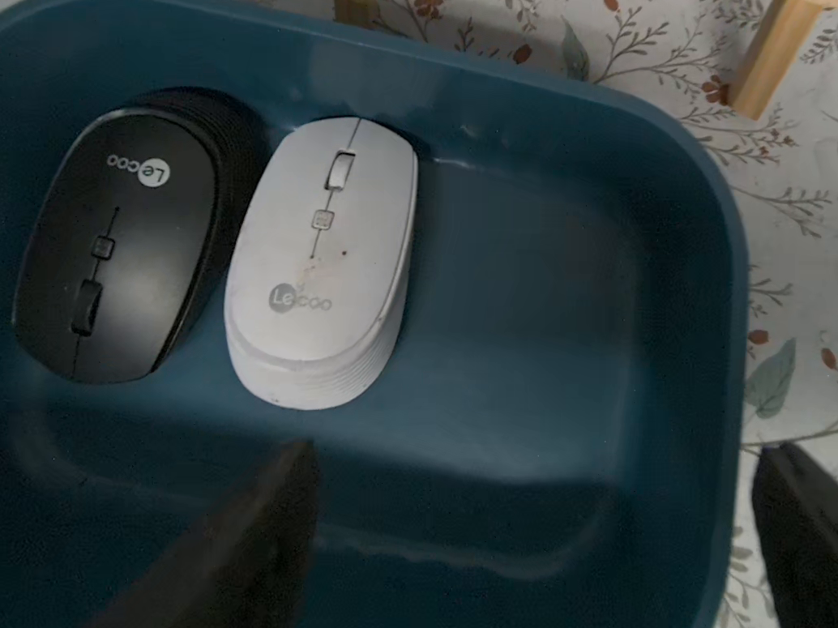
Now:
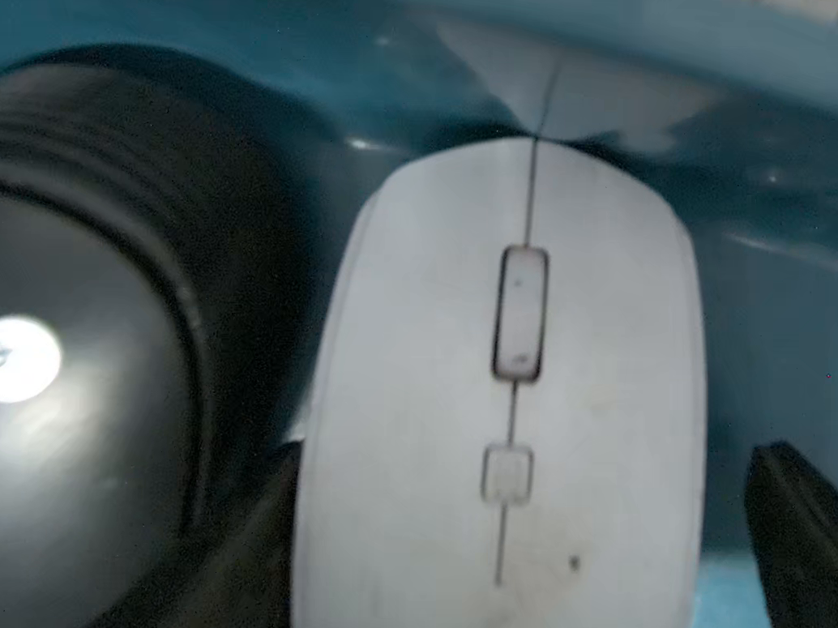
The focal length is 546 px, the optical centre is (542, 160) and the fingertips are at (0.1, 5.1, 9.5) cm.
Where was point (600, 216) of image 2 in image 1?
[379, 144]
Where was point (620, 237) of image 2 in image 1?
[384, 145]
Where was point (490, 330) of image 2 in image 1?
[326, 174]
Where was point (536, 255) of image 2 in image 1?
[349, 154]
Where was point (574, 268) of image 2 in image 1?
[364, 155]
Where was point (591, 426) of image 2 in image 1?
[366, 206]
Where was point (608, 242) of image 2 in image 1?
[379, 147]
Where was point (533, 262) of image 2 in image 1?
[348, 156]
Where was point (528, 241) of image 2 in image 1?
[347, 150]
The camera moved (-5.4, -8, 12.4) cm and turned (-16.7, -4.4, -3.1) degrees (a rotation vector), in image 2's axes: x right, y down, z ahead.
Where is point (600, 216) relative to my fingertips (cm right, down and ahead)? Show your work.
Match in image 1: (379, 144)
Lens distortion: small
With the camera's turn undone = (379, 144) rotated by (16.7, 4.4, 3.1) degrees = (422, -28)
Shift in y = -28 − 216 = -244 px
Pixels from centre = -28 − 160 = -188 px
Depth = (focal length × move down − pixels from centre × move ahead) / shift = (546 × (-8) − (-188) × 12.4) / (-244) = (-4368 − (-2331.2)) / (-244) = -2036.8 / (-244) = 8.3 cm
Right of the camera = (x − centre x) × depth / focal length = (600 − 542) × 8.3 / 546 = 0.9 cm
Down from the camera = (y − centre y) × depth / focal length = (216 − 160) × 8.3 / 546 = 0.9 cm
From the fingertips = (right, down, depth) − fingertips = (0.9, 0.9, 8.3) − (0.1, 5.1, 9.5) = (0.8, -4.2, -1.2) cm
Between the fingers? no
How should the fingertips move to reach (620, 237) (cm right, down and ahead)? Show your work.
Match in image 1: (384, 145)
Lens distortion: small
With the camera's turn undone = (384, 145) rotated by (16.7, 4.4, 3.1) degrees = (427, -26)
Shift in y = -26 − 237 = -263 px
Pixels from centre = -26 − 160 = -186 px
Depth = (focal length × move down − pixels from centre × move ahead) / shift = (546 × (-8) − (-186) × 12.4) / (-263) = (-4368 − (-2306.4)) / (-263) = -2061.6 / (-263) = 7.8 cm
Right of the camera = (x − centre x) × depth / focal length = (620 − 542) × 7.8 / 546 = 1.1 cm
Down from the camera = (y − centre y) × depth / focal length = (237 − 160) × 7.8 / 546 = 1.1 cm
From the fingertips = (right, down, depth) − fingertips = (1.1, 1.1, 7.8) − (0.1, 5.1, 9.5) = (1.0, -4.0, -1.7) cm
Between the fingers? no
